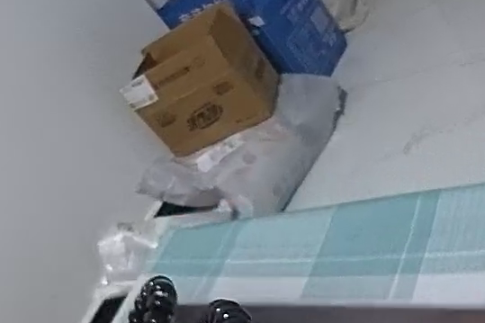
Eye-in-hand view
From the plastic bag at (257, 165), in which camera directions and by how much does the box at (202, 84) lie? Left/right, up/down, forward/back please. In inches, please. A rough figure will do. 4 inches left, then 7 inches up, then 1 inch forward
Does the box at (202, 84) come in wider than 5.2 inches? yes
